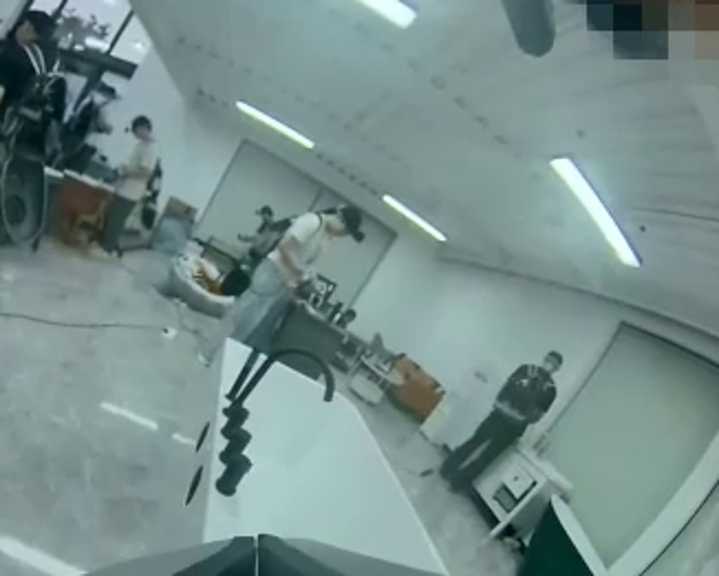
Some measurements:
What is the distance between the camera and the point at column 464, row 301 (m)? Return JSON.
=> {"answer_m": 5.462}
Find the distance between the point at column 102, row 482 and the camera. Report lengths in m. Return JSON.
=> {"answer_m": 0.801}
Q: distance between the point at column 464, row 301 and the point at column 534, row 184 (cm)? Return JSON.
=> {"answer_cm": 248.3}
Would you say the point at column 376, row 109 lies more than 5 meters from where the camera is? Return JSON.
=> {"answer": false}
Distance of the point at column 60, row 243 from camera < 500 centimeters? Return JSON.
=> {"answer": true}
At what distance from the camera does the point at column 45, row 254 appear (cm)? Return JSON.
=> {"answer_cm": 219.7}
